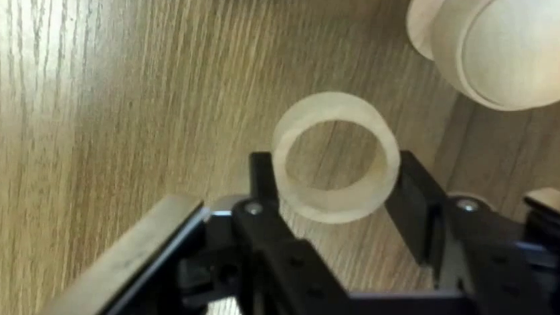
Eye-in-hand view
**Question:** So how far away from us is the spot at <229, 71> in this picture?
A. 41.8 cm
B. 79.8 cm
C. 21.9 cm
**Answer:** C.

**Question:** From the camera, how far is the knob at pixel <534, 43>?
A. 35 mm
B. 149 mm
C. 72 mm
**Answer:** B.

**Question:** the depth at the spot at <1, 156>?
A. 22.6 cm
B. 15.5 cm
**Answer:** A.

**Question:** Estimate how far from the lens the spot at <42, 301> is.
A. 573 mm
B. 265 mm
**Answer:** B.

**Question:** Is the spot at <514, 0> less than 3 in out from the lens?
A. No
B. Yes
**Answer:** A.

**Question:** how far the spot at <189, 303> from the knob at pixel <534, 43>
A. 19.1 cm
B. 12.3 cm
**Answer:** B.

